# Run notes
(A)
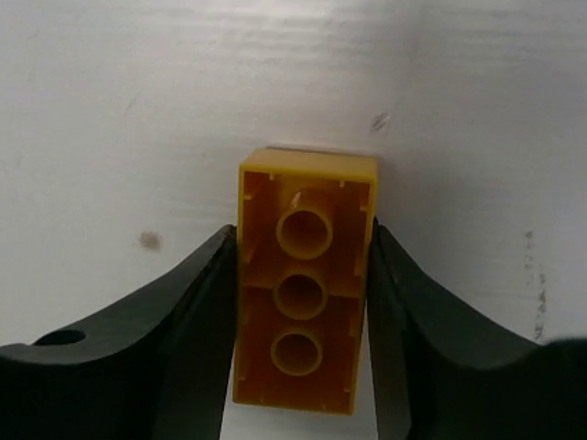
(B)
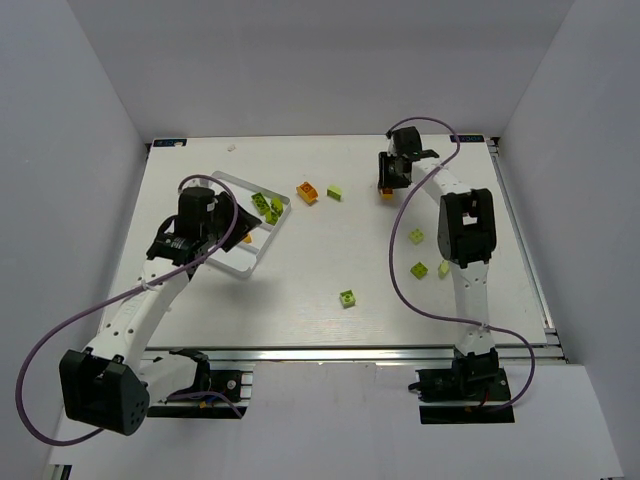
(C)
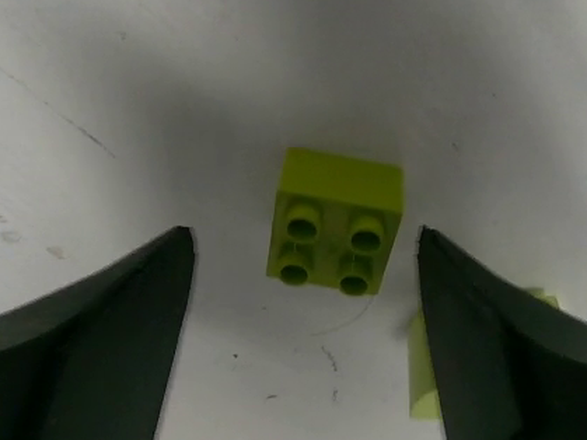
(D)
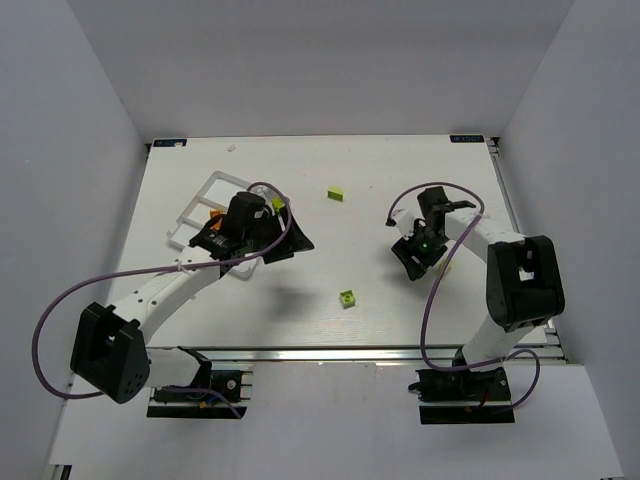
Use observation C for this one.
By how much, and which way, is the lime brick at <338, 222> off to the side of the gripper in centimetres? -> 0.9 cm to the right, roughly.
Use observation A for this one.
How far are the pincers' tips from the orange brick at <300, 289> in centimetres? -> Looks like 1.9 cm.
